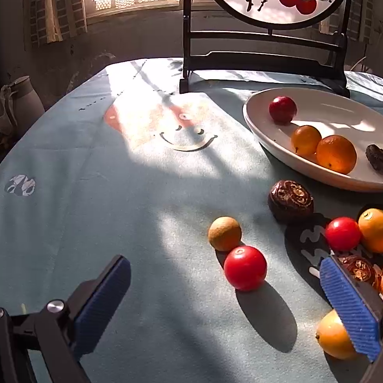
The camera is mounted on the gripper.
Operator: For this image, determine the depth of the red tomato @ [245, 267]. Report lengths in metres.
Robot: 0.146 m.
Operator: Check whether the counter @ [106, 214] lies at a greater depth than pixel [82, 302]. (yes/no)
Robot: Yes.
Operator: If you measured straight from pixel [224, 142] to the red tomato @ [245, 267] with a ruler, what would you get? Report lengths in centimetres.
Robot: 17.9 cm.
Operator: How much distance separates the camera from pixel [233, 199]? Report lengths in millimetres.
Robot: 223 mm.
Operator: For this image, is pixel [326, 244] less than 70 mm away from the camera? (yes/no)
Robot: No.
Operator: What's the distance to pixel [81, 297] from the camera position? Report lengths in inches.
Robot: 3.1 in.
